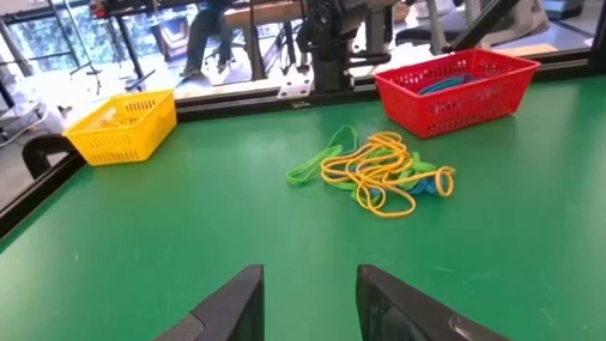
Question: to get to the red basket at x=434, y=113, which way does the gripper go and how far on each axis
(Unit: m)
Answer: 0.163 m right / 0.018 m up / 0.339 m forward.

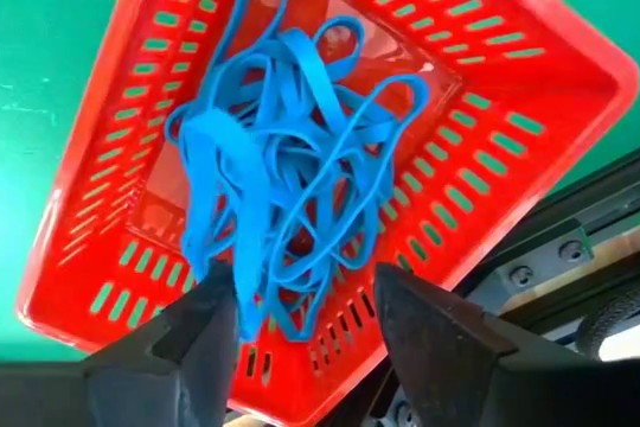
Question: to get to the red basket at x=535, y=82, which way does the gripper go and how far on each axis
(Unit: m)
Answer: 0.062 m right / 0.053 m up / 0.018 m forward.

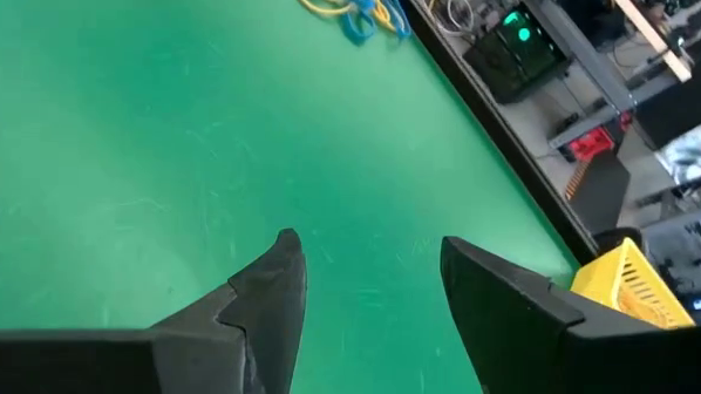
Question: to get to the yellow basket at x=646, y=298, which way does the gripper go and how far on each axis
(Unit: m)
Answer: 0.275 m right / 0.173 m down / 0.202 m forward.

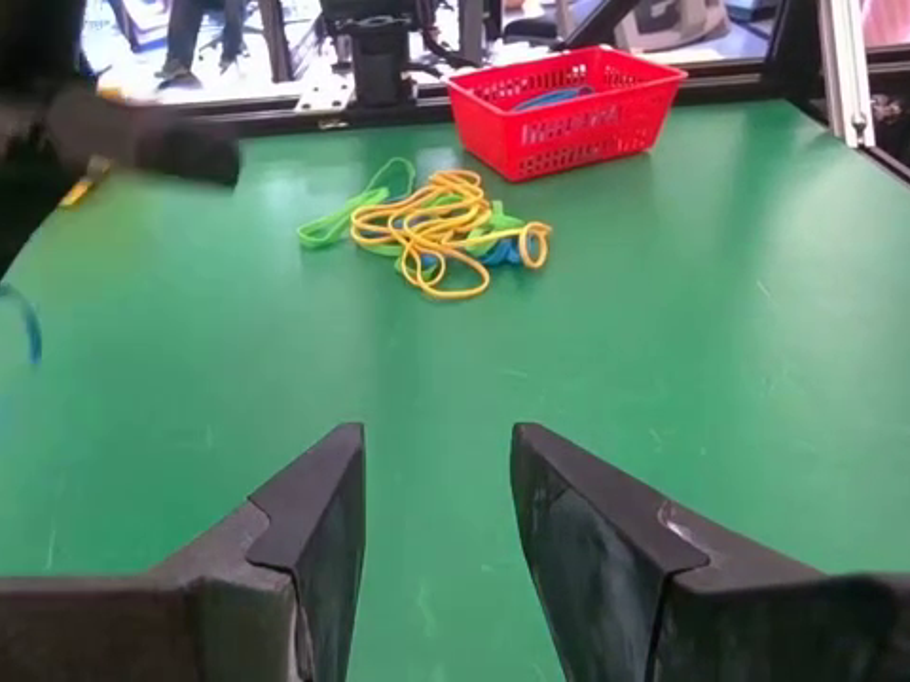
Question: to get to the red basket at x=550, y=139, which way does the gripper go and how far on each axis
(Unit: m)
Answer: 0.109 m right / 0.046 m up / 0.365 m forward.

